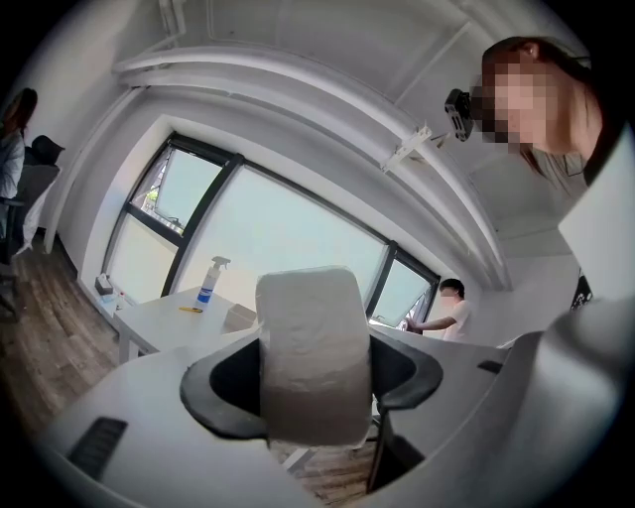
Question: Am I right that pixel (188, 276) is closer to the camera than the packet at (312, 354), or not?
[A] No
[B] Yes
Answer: A

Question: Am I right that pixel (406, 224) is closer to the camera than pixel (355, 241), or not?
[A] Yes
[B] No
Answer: A

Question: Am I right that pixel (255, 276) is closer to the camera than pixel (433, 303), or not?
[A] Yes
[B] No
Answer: A

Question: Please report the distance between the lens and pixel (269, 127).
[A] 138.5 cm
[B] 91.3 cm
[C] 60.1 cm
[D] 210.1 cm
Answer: B

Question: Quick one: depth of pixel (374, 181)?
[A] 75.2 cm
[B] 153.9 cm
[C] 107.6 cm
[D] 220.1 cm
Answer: C

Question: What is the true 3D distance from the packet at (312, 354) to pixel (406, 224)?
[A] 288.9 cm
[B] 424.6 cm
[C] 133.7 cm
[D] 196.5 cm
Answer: C

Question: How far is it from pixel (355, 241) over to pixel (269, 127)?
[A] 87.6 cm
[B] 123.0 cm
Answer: B

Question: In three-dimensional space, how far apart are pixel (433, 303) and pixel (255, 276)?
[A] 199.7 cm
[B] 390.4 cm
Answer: A

